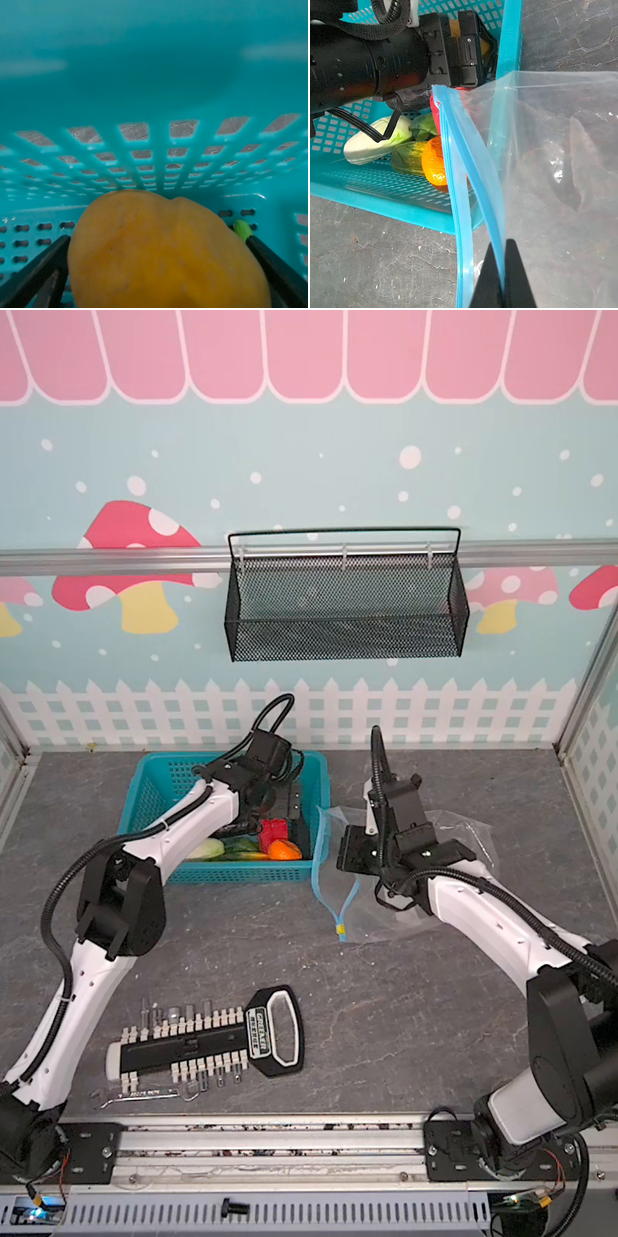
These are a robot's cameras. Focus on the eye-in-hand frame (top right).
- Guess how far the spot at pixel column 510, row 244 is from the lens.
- The spot at pixel column 510, row 244 sits about 9.0 cm away.
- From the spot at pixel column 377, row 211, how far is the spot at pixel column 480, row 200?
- Roughly 15.8 cm.
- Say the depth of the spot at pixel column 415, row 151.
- About 28.5 cm.
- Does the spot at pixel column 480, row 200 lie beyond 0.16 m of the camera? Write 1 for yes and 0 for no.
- 0
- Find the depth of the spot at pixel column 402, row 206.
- The depth is 19.8 cm.
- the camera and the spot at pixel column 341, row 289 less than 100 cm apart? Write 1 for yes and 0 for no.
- 1
